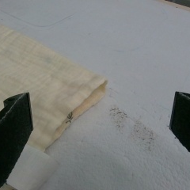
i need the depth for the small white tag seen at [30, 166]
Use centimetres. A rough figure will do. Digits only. 13
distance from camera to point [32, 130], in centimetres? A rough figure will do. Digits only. 10
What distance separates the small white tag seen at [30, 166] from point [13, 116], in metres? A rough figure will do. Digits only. 0.07
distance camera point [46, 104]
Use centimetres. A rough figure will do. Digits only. 17
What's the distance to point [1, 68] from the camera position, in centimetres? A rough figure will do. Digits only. 20
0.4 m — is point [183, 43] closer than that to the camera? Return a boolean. true
